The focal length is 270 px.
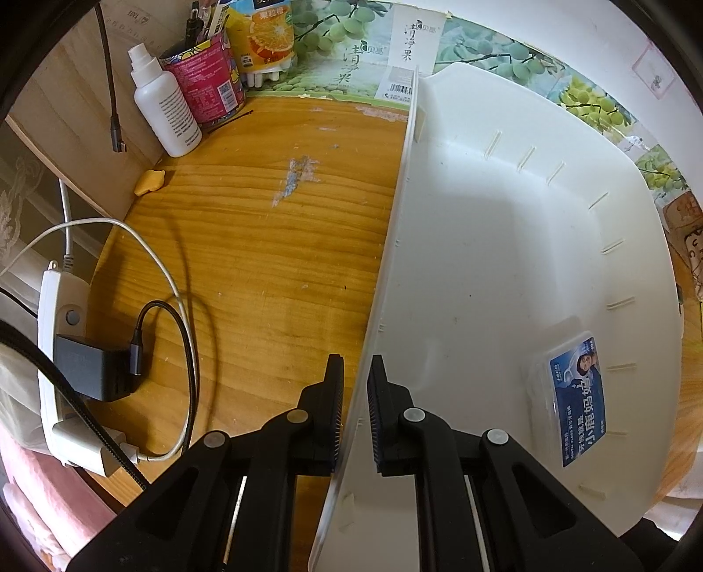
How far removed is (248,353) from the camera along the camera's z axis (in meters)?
0.164

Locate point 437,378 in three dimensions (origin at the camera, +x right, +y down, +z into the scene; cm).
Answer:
(5.5, 5.3, 15.9)

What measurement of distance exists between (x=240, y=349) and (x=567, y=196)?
0.337m

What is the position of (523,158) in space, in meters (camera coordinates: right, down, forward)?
(0.164, -0.130, 0.194)

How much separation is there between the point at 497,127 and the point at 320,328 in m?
0.222

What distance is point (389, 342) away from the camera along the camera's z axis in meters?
0.164

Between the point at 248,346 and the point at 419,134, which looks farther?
the point at 419,134

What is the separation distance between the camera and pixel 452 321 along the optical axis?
169mm

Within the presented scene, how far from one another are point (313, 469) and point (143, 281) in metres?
0.204

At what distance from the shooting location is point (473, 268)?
179 mm

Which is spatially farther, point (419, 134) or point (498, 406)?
point (419, 134)

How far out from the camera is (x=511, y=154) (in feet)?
0.644

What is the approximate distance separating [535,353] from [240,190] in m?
0.265

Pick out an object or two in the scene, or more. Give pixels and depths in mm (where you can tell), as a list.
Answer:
- white bottle (165, 110): 155 mm
- pink pen cup (207, 84): 172 mm
- blue-labelled floss box (576, 396)
- white bin (492, 247): 184 mm

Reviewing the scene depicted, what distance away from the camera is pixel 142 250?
0.597ft

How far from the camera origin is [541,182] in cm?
20.5

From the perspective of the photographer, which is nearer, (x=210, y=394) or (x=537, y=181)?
(x=210, y=394)

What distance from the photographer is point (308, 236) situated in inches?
7.34
